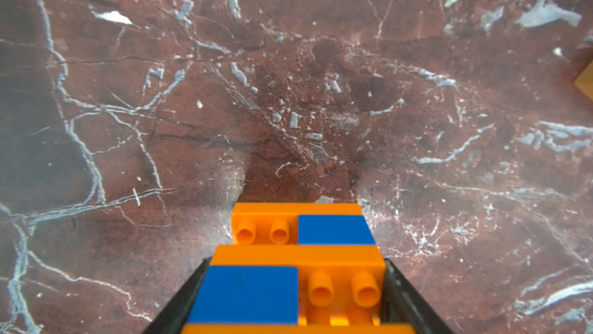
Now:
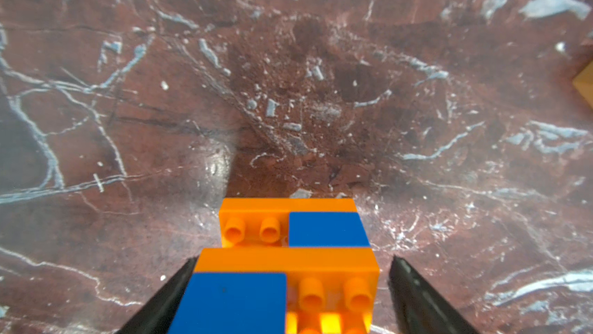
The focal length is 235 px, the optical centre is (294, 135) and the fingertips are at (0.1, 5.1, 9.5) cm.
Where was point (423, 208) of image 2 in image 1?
[442, 212]
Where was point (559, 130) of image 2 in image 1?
[568, 129]
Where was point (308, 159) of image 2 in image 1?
[329, 166]
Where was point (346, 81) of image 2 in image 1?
[361, 93]
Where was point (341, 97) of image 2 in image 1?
[358, 107]
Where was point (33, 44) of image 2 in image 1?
[90, 74]
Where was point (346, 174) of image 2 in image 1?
[365, 180]
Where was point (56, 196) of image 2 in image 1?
[97, 211]
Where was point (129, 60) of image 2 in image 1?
[169, 84]
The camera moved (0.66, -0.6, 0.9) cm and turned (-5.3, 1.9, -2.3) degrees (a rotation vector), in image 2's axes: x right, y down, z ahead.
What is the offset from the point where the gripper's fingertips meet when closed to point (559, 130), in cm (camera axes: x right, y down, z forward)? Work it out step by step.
Match in image 1: (568, 129)
Lens distortion: small
Corrected for the turn = (568, 129) rotated by (5.3, -1.9, 2.3) degrees = (552, 118)
Disparity in y = 118 - 130 = -12 px
Pixels from centre = 118 - 135 = -17 px
Depth = (focal length * move down - pixels from centre * move ahead) / disparity = (235 * (-0.6) - (-17) * 0.9) / (-12) = (-141 - (-15.3)) / (-12) = -125.7 / (-12) = 10.5 cm
Right of the camera = (x - centre x) * depth / focal length = (559 - 294) * 10.5 / 235 = 11.8 cm
Down from the camera = (y - centre y) * depth / focal length = (130 - 135) * 10.5 / 235 = -0.2 cm
From the fingertips = (right, down, depth) - fingertips = (11.8, -0.2, 10.5) - (0.1, 5.1, 9.5) = (11.7, -5.3, 1.0) cm
Would the fingertips close on that exact spot? no
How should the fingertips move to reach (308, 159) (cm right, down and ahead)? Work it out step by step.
Match in image 1: (329, 166)
Lens distortion: small
Corrected for the turn = (329, 166) rotated by (5.3, -1.9, 2.3) degrees = (320, 145)
Disparity in y = 145 - 159 = -14 px
Pixels from centre = 145 - 135 = 10 px
Depth = (focal length * move down - pixels from centre * move ahead) / disparity = (235 * (-0.6) - 10 * 0.9) / (-14) = (-141 - 9) / (-14) = -150 / (-14) = 10.7 cm
Right of the camera = (x - centre x) * depth / focal length = (308 - 294) * 10.7 / 235 = 0.6 cm
Down from the camera = (y - centre y) * depth / focal length = (159 - 135) * 10.7 / 235 = 1.1 cm
From the fingertips = (right, down, depth) - fingertips = (0.6, 1.1, 10.7) - (0.1, 5.1, 9.5) = (0.5, -4.0, 1.2) cm
Would the fingertips close on that exact spot? no
